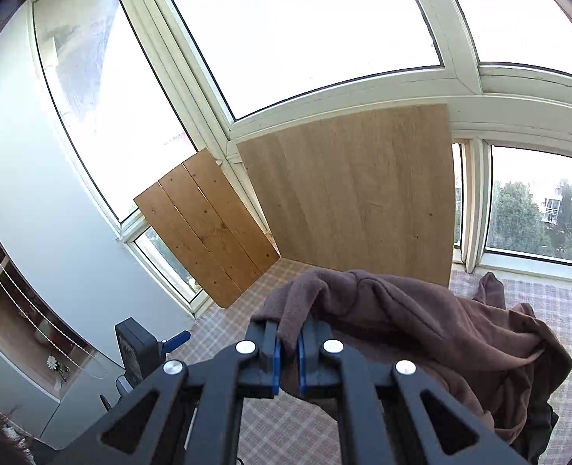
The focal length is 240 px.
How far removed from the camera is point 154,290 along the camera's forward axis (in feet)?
2.152

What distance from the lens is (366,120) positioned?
1.266ft

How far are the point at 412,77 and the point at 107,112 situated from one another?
84.5cm

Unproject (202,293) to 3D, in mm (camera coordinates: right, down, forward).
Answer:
(-296, 215, 787)

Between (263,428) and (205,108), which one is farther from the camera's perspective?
(205,108)

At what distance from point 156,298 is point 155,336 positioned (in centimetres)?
13.7

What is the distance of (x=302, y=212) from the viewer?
0.640 metres

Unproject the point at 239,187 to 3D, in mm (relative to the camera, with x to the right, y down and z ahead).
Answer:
(-162, -157, 814)

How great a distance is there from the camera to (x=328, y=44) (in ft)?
1.194

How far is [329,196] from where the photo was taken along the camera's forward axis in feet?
1.804

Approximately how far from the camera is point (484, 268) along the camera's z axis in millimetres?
435

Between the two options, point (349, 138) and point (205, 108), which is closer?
point (349, 138)

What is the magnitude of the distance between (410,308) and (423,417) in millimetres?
76

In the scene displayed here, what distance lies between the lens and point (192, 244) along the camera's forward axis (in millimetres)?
660

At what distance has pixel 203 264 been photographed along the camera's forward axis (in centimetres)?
68.3

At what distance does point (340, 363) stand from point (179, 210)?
0.662m

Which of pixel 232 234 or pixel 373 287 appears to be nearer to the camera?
pixel 373 287

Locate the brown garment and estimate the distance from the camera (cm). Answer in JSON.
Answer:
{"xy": [422, 328], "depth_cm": 10.5}

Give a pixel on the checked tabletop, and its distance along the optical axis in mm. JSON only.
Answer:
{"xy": [287, 417], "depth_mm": 376}
